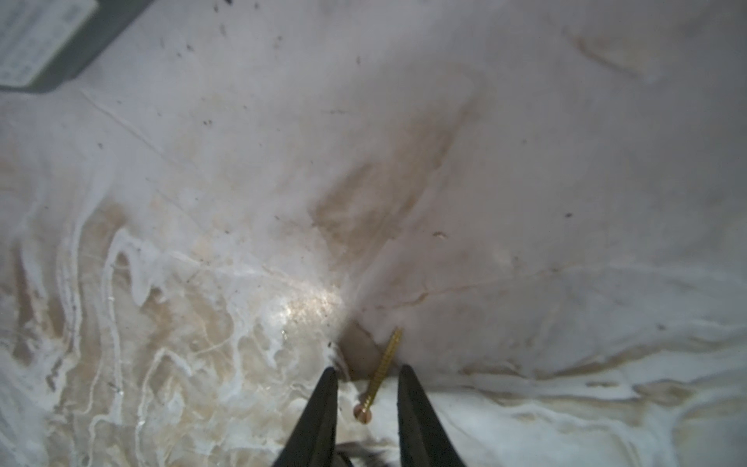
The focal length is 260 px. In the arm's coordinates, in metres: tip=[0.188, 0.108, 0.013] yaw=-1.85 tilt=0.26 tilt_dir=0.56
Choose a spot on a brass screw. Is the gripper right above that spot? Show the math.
Brass screw: pixel (381, 370)
Where the gripper would land: (368, 373)
Error right in the image ≈ 0.005 m
Error up in the image ≈ 0.002 m
Image right, in the arm's axes = (cos(yaw), sin(yaw)) = (cos(-1.85), sin(-1.85)) = (-0.276, -0.961)
Image up, in the arm's axes = (-sin(yaw), cos(yaw)) = (0.961, -0.276)
Move = error right × image right + error up × image up = 0.005 × (-0.276, -0.961) + 0.002 × (0.961, -0.276) = (0.001, -0.005) m
Target = tip + move = (0.188, 0.108) + (0.001, -0.005) = (0.189, 0.103) m
Distance to move = √(0.001² + (-0.005)²) = 0.005 m
Lined up (within 0.02 m)? 0.005 < 0.02, so yes
